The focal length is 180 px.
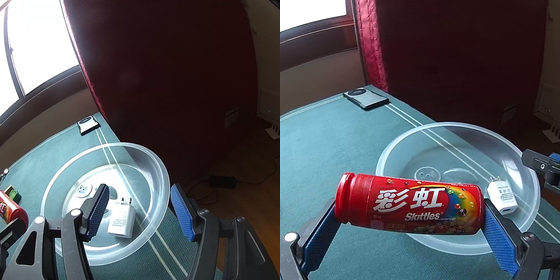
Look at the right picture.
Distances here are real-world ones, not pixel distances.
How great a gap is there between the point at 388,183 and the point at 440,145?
0.226m

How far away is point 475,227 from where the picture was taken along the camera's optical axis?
0.096m

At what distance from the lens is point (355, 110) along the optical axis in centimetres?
42.8

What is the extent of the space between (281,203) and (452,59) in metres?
0.672

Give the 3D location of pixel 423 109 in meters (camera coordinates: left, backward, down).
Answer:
(-0.012, -0.635, -0.110)

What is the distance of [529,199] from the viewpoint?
19.4cm

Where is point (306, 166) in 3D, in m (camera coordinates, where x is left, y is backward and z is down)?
(0.199, -0.262, 0.046)

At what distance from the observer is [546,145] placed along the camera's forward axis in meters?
1.351

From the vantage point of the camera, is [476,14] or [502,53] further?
[502,53]

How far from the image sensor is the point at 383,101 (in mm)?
458

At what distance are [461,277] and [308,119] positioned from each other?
46.8cm

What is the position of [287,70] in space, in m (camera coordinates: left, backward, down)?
(0.491, -0.490, -0.275)

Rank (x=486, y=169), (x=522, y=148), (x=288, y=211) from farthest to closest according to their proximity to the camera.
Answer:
(x=522, y=148), (x=486, y=169), (x=288, y=211)

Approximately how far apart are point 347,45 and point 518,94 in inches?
45.76

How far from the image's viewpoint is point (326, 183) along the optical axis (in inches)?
9.31

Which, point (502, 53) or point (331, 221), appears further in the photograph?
point (502, 53)

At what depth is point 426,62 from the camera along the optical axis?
0.554 m

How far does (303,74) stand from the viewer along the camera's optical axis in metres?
0.539

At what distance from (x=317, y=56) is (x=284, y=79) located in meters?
0.156

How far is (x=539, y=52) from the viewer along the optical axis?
3.931 feet

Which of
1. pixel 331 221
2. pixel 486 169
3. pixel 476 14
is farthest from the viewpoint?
pixel 476 14

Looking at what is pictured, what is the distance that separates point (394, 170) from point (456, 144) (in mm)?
132

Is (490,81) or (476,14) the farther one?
(490,81)
